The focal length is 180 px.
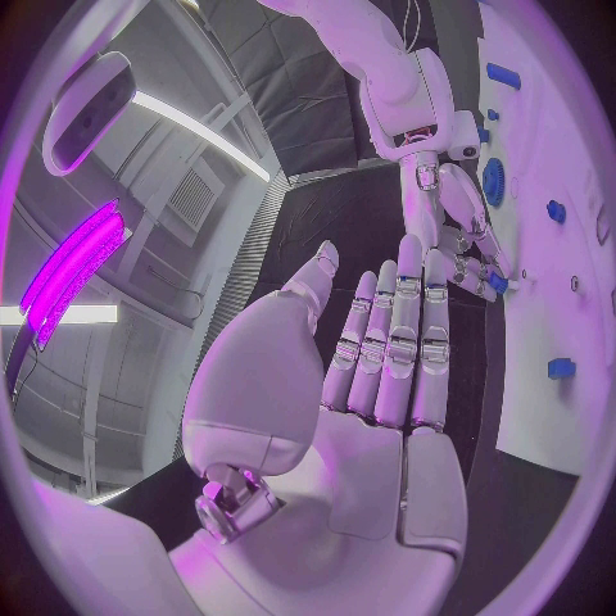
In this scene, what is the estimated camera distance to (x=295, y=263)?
108.9 centimetres

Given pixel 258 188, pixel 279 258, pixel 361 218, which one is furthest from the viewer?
pixel 258 188

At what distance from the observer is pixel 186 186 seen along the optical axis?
140.5 cm

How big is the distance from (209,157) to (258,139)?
884 millimetres

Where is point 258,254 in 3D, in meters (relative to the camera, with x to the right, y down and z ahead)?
(-0.421, -0.363, 1.350)

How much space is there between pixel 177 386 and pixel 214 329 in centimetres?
65.8

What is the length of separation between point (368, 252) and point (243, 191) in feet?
6.04

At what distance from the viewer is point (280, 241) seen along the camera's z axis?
1.24m

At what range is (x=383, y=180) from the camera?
956 millimetres

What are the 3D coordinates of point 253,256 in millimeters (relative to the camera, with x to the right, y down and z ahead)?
(-475, -364, 1379)

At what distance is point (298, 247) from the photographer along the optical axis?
44.29 inches

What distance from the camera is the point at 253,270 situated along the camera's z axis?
1.32 metres

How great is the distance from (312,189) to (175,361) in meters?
1.85

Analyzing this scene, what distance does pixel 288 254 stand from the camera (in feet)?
3.78

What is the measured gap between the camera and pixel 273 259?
121.3cm

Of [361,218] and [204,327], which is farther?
[204,327]

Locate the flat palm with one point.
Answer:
[385, 372]

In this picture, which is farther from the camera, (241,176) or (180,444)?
(241,176)
